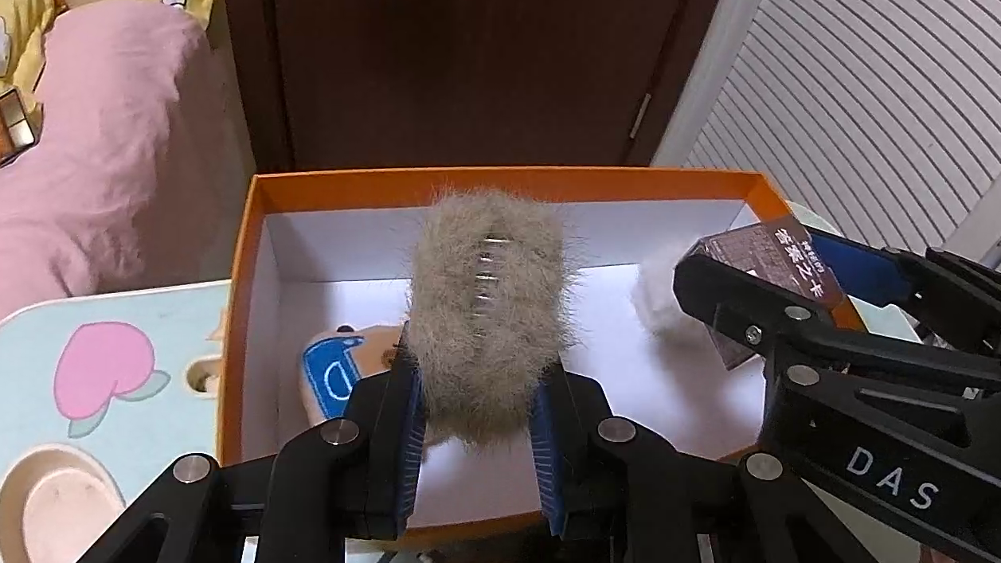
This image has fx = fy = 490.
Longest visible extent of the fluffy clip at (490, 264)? 0.056 meters.
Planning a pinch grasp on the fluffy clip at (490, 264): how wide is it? 0.034 meters.
